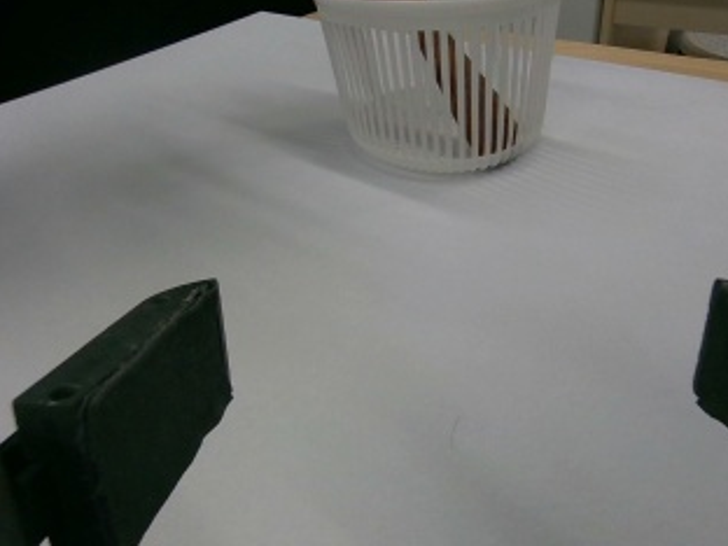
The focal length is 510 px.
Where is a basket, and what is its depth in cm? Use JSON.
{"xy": [442, 59], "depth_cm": 24.9}
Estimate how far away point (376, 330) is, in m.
0.213
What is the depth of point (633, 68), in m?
0.394
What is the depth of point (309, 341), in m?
0.211
